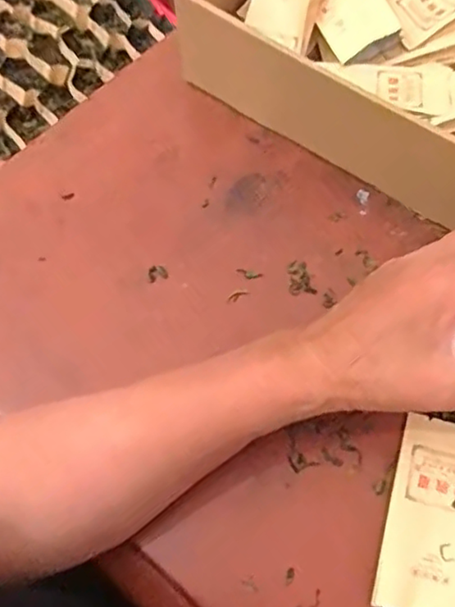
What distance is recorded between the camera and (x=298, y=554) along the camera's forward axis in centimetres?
35.9

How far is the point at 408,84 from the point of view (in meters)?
0.440

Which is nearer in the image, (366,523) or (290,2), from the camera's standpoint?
(366,523)

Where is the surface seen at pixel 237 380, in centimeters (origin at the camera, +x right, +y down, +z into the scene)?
(0.6, 3.9, 32.7)

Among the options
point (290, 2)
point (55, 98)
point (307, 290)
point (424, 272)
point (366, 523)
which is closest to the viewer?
point (424, 272)

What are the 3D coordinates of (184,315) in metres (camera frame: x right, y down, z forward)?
(-0.027, 0.007, 0.418)

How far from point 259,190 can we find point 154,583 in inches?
10.15

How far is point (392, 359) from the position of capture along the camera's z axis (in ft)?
0.997

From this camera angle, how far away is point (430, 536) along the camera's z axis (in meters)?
0.340

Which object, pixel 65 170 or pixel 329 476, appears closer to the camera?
pixel 329 476

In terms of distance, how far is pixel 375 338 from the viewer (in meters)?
0.309

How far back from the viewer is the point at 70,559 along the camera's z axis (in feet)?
1.093

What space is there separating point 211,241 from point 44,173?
131 millimetres

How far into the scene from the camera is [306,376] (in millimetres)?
318

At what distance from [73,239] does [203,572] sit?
0.229m

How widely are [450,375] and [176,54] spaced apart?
1.104ft

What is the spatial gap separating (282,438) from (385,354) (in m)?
0.104

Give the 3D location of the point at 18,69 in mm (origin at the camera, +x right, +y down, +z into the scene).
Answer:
(-188, -214, 604)

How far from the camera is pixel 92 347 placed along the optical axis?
42.1 centimetres

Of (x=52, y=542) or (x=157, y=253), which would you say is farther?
(x=157, y=253)

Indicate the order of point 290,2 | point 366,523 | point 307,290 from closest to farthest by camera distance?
point 366,523 → point 307,290 → point 290,2

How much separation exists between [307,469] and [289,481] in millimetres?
12

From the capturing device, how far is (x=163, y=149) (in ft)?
1.532
